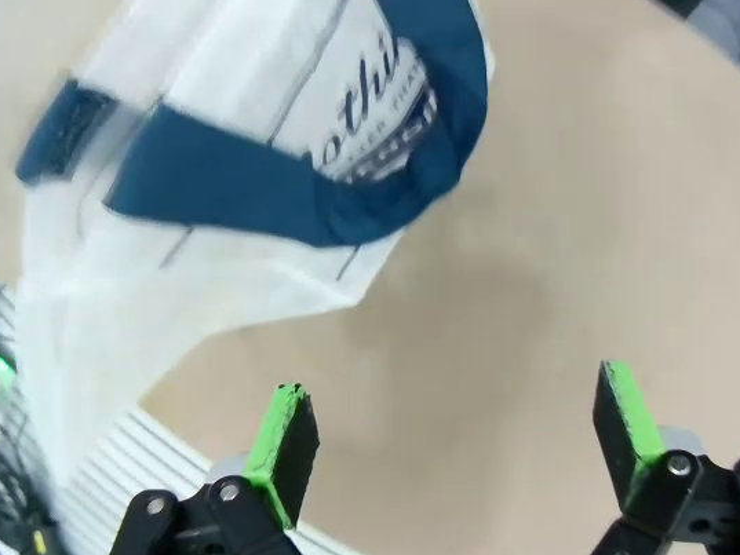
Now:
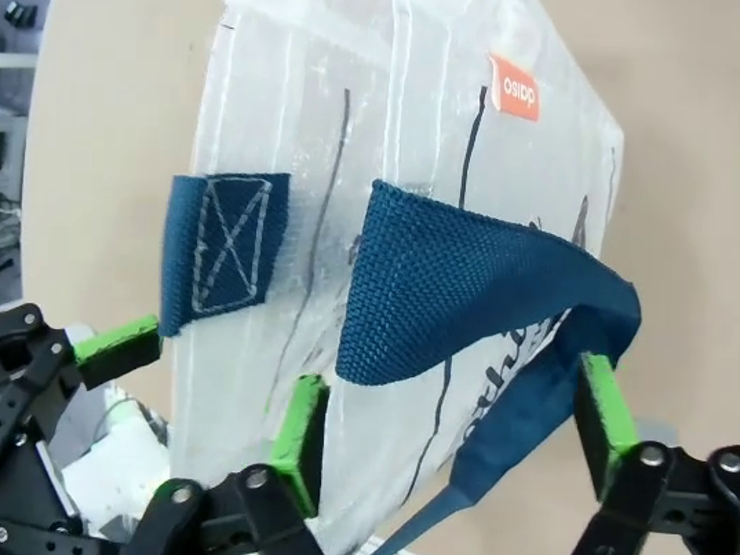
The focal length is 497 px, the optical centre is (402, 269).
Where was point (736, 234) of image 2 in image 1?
[581, 176]
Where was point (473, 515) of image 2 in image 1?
hidden
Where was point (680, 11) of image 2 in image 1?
[566, 1]
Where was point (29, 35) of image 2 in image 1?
out of view
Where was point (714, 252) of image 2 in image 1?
[559, 186]
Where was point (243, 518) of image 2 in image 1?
on the gripper
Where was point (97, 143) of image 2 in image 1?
out of view
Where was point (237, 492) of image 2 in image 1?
on the gripper
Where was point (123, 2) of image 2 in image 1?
out of view
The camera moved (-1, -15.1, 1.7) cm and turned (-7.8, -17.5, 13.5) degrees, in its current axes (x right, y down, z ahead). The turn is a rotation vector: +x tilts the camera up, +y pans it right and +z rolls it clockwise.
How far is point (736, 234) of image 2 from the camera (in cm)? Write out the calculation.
In image 1: (581, 176)
Lens distortion: too large to triangulate
Depth by eye ≈ 30.7 cm
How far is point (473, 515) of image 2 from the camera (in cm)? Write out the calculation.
In image 1: hidden, so can't triangulate
Depth by eye ≈ 42.9 cm
